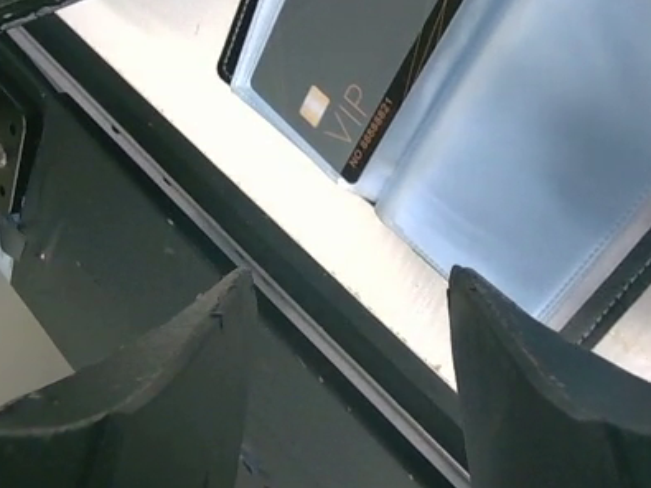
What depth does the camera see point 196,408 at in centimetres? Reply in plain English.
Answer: From the viewpoint of this photo, point 196,408 is 9.5 cm away.
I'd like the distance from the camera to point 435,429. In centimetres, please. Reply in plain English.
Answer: The estimated depth of point 435,429 from the camera is 22.0 cm.
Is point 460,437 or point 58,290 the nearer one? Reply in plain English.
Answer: Of point 460,437 and point 58,290, the shallower in depth is point 460,437.
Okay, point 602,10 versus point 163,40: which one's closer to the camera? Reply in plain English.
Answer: Looking at point 602,10 and point 163,40, the camera sits closer to point 602,10.
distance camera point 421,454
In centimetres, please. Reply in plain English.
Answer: The camera sees point 421,454 at a depth of 23.0 cm.
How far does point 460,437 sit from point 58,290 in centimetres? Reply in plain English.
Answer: Measured point to point, point 58,290 and point 460,437 are 23.2 cm apart.
